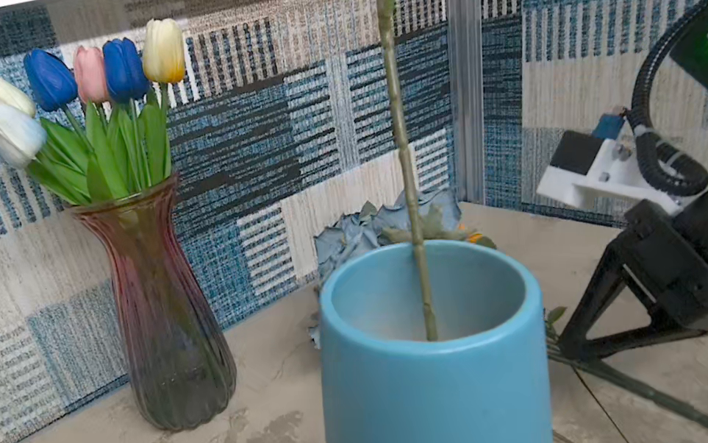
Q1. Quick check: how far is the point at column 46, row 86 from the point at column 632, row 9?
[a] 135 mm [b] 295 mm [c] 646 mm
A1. [c] 646 mm

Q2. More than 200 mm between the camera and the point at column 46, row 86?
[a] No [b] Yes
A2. [b] Yes

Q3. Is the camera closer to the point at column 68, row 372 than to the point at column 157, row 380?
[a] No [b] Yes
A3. [a] No

